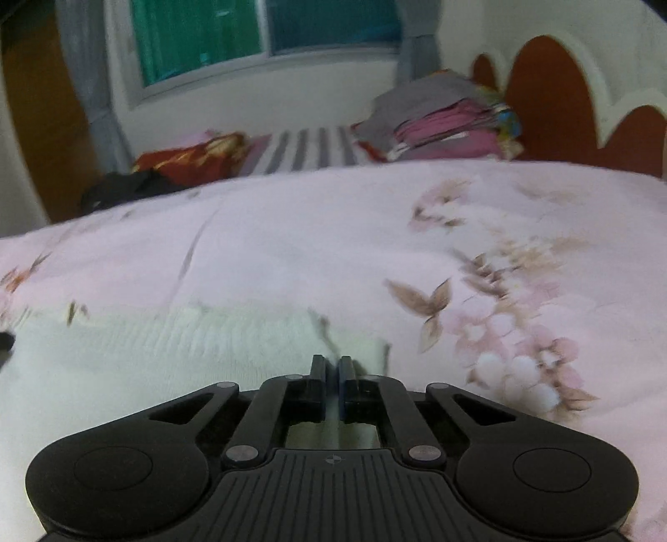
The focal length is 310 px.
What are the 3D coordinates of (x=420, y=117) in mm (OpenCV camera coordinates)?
(334, -664, 1034)

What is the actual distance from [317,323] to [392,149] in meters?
1.09

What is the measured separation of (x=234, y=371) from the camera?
17.3 centimetres

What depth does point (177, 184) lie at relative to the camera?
3.160 feet

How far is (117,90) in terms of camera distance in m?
1.25

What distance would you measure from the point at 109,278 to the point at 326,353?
9.58 inches

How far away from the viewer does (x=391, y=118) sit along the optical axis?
3.823 feet

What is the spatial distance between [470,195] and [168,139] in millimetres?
1864

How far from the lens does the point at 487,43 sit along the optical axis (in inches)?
42.63

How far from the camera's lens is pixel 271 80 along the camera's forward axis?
140.2cm

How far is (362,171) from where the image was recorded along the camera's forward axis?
14.11 inches

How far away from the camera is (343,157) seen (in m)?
1.17

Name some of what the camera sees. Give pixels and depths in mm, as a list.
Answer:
- striped cloth (309, 150): 1281 mm
- pink floral bedsheet (313, 234): 273 mm
- pale cream ribbed garment (175, 355): 185 mm
- red patterned cloth (196, 159): 1061 mm

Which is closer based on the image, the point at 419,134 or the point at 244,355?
the point at 244,355

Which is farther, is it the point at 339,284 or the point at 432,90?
the point at 432,90

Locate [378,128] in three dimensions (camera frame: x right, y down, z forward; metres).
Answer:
(0.201, -0.717, 1.240)

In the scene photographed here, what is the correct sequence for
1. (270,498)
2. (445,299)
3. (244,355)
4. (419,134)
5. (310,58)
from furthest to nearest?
1. (310,58)
2. (419,134)
3. (445,299)
4. (244,355)
5. (270,498)

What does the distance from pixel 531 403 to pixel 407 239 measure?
165 millimetres
